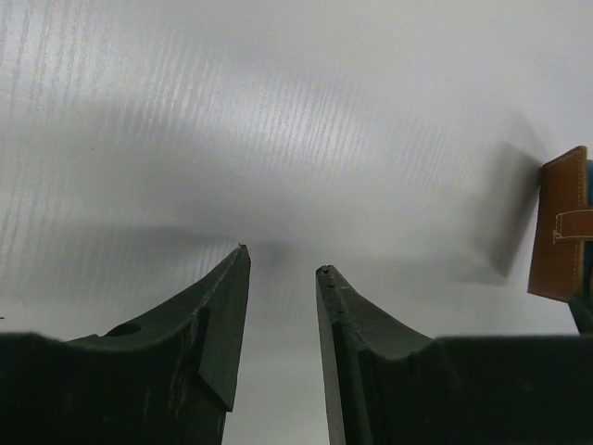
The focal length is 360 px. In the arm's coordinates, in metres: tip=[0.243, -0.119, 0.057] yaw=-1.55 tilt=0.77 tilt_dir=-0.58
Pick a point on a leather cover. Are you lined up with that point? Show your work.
Leather cover: at (565, 215)
Where the gripper would land if it went straight down: (246, 245)
Error right in the picture ≈ 0.214 m
Error up in the picture ≈ 0.000 m
Picture right, in the arm's axes = (cos(yaw), sin(yaw)) = (cos(-1.55), sin(-1.55)) = (0.021, -1.000)
Picture up, in the arm's axes = (-sin(yaw), cos(yaw)) = (1.000, 0.021)
Move = error right × picture right + error up × picture up = 0.214 × (0.021, -1.000) + 0.000 × (1.000, 0.021) = (0.004, -0.214) m
New position = tip + move = (0.243, -0.119) + (0.004, -0.214) = (0.247, -0.333) m
Distance to move = √(0.004² + (-0.214)²) = 0.214 m
Lined up (within 0.02 m)? 0.214 ≥ 0.02, so no
